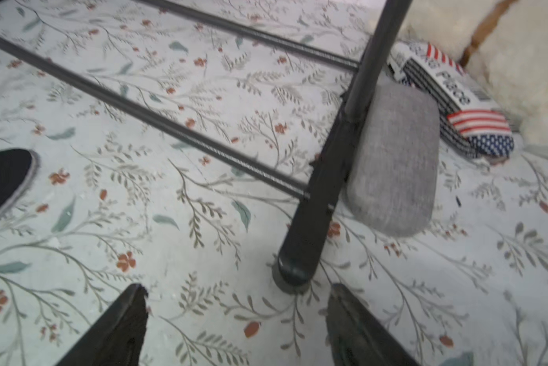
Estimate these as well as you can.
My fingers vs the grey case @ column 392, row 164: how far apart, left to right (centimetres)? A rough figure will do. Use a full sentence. The side-to-side move that centers the gripper on the grey case @ column 392, row 164 is 12 cm to the right.
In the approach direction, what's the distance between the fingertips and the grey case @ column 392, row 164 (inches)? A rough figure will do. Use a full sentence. Measured along the approach axis, the fingertips are short of the grey case @ column 392, row 164 by 5 in.
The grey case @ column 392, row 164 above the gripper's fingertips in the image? Yes.
